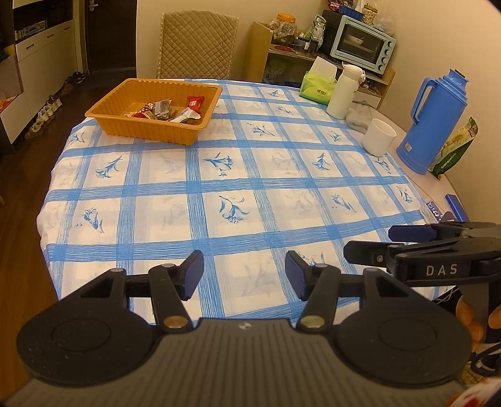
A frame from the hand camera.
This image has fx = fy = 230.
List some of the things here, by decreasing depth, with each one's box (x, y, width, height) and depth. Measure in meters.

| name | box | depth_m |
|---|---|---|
| shoe | [72, 71, 13, 13] | 2.080 |
| shoe | [60, 77, 15, 19] | 1.914 |
| plastic jar | [269, 13, 28, 31] | 1.077 |
| beige quilted chair | [157, 10, 82, 69] | 1.072 |
| green snack bag | [299, 71, 38, 34] | 0.707 |
| white thermos | [326, 65, 38, 55] | 0.630 |
| white mug | [362, 119, 35, 38] | 0.535 |
| orange plastic basket | [85, 78, 137, 67] | 0.532 |
| red snack packet | [187, 96, 18, 18] | 0.524 |

